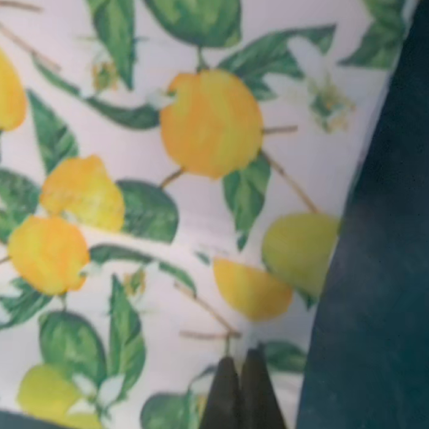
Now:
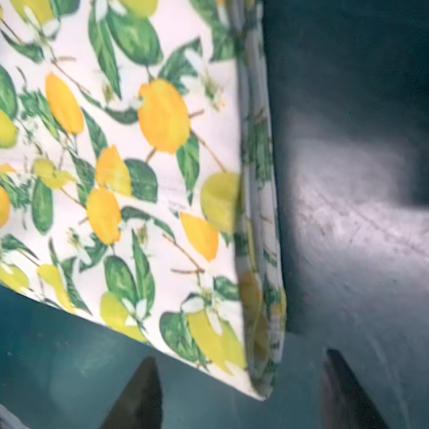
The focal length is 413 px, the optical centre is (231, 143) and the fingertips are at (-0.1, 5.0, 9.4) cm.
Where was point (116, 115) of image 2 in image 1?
[114, 113]
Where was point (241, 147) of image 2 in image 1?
[354, 186]
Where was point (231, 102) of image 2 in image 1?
[361, 126]
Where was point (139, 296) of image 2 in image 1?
[110, 371]
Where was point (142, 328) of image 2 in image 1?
[105, 416]
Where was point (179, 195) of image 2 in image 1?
[220, 235]
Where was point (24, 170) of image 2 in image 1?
out of view
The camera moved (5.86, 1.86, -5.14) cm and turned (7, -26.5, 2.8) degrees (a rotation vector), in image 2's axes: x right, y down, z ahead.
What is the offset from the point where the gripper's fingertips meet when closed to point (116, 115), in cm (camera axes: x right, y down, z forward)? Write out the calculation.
In image 1: (114, 113)
Lens distortion: small
Corrected for the turn = (114, 113) rotated by (-7, 26.5, -2.8) degrees = (309, 165)
Parallax in x = 309 - 116 = 193 px
Pixels from centre = 309 - 231 = 78 px
Depth = (focal length × move right - pixels from centre × move ahead) / parallax = (413 × 5.86 - 78 × (-5.14)) / 193 = (2420.18 - (-400.92)) / 193 = 2821.1 / 193 = 14.6 cm
Right of the camera = (x - centre x) × depth / focal length = (116 - 231) × 14.6 / 413 = -4.1 cm
Down from the camera = (y - centre y) × depth / focal length = (115 - 143) × 14.6 / 413 = -1.0 cm
From the fingertips = (right, down, depth) - fingertips = (-4.1, -1.0, 14.6) - (-0.1, 5.0, 9.4) = (-4.0, -6.0, 5.2) cm
Would closing now pinch that exact spot? no
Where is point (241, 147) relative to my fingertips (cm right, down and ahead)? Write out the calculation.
In image 1: (354, 186)
Lens distortion: small
Corrected for the turn = (354, 186) rotated by (-7, 26.5, -2.8) degrees = (629, 247)
Parallax in x = 629 - 241 = 388 px
Pixels from centre = 629 - 231 = 398 px
Depth = (focal length × move right - pixels from centre × move ahead) / parallax = (413 × 5.86 - 398 × (-5.14)) / 388 = (2420.18 - (-2045.72)) / 388 = 4465.9 / 388 = 11.5 cm
Right of the camera = (x - centre x) × depth / focal length = (241 - 231) × 11.5 / 413 = 0.3 cm
Down from the camera = (y - centre y) × depth / focal length = (147 - 143) × 11.5 / 413 = 0.1 cm
From the fingertips = (right, down, depth) - fingertips = (0.3, 0.1, 11.5) - (-0.1, 5.0, 9.4) = (0.4, -4.9, 2.1) cm
Would closing now pinch that exact spot? no
